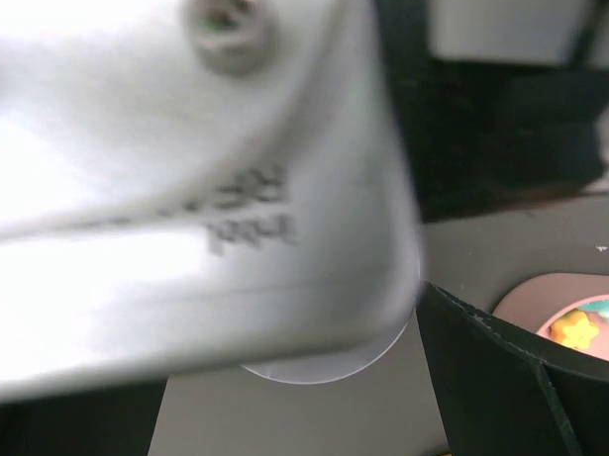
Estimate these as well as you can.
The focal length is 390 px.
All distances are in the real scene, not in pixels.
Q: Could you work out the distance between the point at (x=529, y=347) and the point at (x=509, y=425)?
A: 17 mm
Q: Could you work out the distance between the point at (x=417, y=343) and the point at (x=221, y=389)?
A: 114 mm
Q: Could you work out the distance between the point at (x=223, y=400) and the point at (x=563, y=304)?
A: 182 mm
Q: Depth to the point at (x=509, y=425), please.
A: 81 mm
